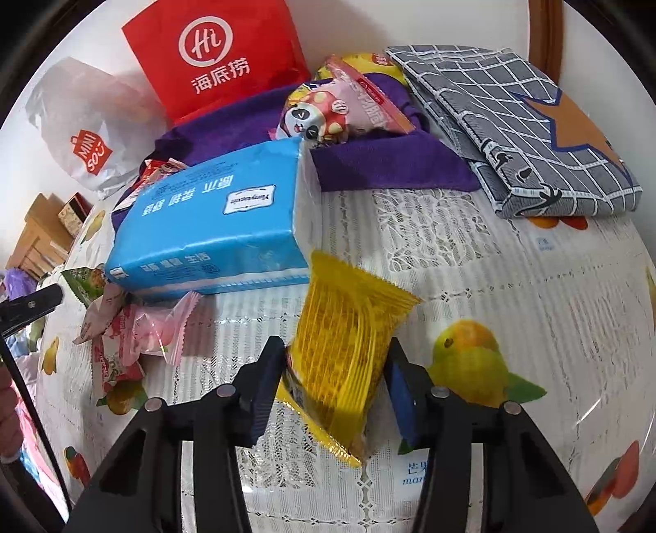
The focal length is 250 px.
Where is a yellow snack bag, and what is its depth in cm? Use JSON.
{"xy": [367, 63], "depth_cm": 26.5}
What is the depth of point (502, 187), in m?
0.145
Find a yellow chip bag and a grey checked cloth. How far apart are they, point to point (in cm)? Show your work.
Yellow chip bag: pixel (351, 313), depth ≈ 10.6 cm
Grey checked cloth: pixel (518, 154), depth ≈ 13.2 cm
Offset across the image ≈ 16.7 cm
Depth offset = 13.2 - 10.6 = 2.6 cm
Straight-line distance = √(offset across the image² + depth offset²) = √(16.7² + 2.6²) = 16.9 cm
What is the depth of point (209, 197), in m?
0.124
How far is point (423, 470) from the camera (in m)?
0.089
